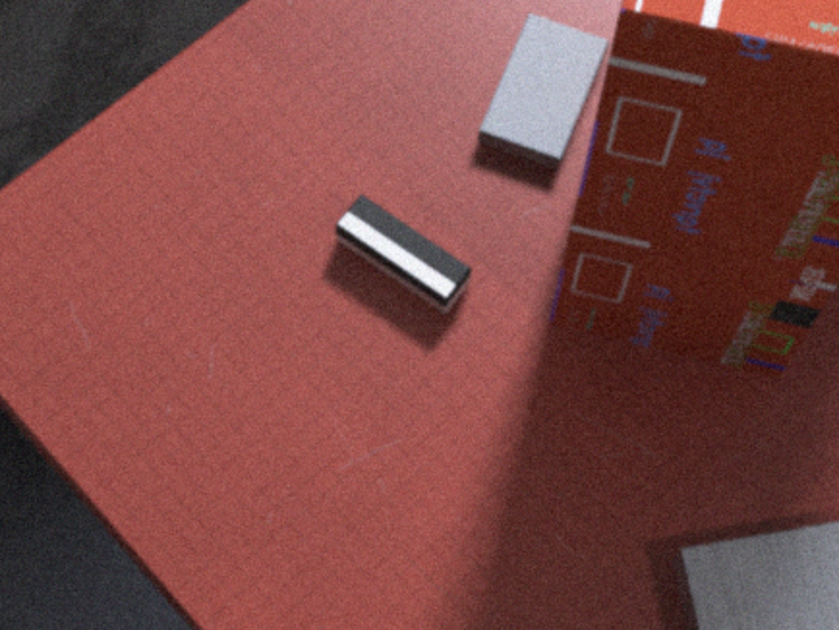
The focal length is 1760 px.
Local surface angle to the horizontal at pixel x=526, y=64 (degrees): 0°
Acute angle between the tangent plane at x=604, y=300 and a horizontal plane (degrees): 90°
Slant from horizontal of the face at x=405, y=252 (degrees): 0°
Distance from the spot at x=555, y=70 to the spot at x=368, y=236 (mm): 108 mm
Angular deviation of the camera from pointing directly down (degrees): 22°
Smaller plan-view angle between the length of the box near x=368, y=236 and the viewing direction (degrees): 56°
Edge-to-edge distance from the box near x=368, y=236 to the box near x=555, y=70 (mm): 52 mm
